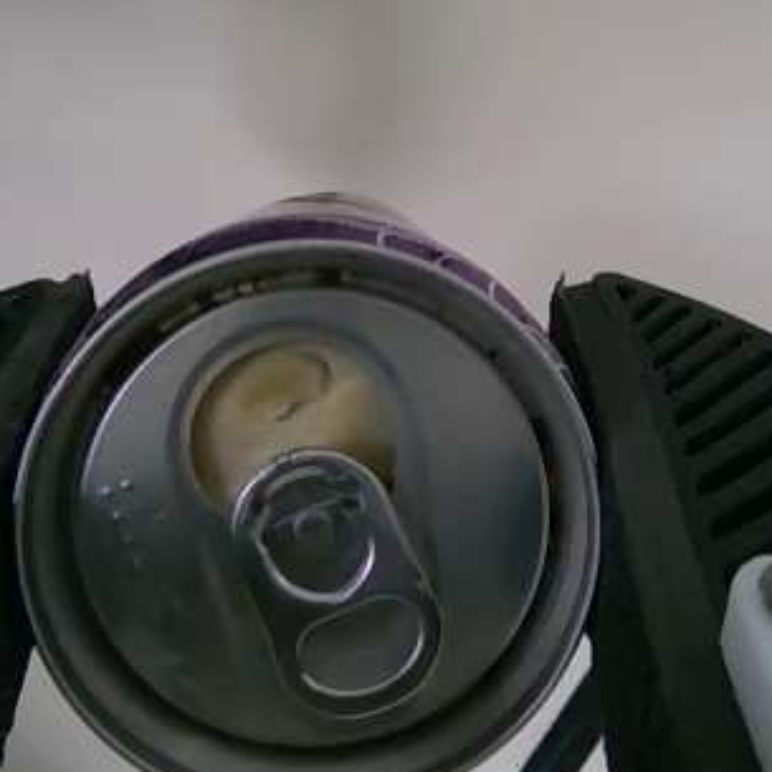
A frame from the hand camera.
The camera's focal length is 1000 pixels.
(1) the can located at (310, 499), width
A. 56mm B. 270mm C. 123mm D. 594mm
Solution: A.
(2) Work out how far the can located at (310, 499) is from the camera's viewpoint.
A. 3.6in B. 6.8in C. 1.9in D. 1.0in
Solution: A.
